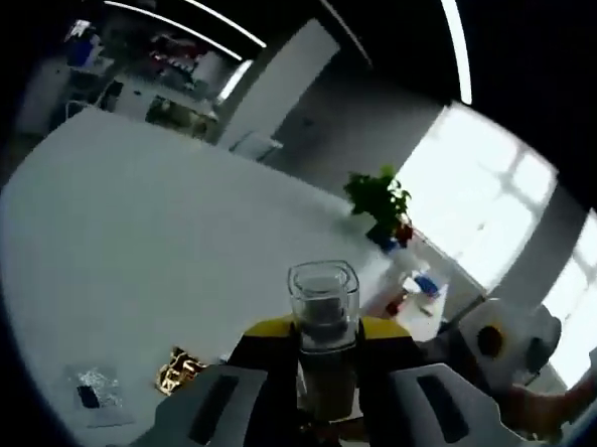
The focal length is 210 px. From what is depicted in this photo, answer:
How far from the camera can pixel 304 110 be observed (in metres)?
3.090

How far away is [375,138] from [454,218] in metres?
1.420

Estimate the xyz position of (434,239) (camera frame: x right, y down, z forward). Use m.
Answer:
(1.501, 0.172, 2.024)

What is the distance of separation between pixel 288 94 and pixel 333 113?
755 mm

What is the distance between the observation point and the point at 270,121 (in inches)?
104.33

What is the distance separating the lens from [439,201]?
2.022 meters

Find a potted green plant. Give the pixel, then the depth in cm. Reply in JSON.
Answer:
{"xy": [380, 202], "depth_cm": 96.3}

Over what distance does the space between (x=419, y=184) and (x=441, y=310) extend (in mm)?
1840

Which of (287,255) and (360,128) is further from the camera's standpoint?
(360,128)

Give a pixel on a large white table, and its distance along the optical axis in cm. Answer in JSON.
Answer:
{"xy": [138, 230], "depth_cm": 28.2}

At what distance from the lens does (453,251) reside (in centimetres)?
187.6

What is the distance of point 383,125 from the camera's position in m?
2.435

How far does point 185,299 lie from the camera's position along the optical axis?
246mm

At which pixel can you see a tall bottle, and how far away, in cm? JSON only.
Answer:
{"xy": [324, 320], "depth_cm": 8.0}

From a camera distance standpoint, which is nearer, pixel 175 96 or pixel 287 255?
pixel 287 255

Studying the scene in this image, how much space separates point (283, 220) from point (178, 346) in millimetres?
511

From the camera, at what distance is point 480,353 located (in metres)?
0.088

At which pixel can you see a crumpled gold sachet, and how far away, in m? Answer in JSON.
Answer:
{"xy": [179, 369], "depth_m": 0.159}

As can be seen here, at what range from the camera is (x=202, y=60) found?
3538 millimetres

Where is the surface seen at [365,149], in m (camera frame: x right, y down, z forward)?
(0.859, -0.967, 2.559)
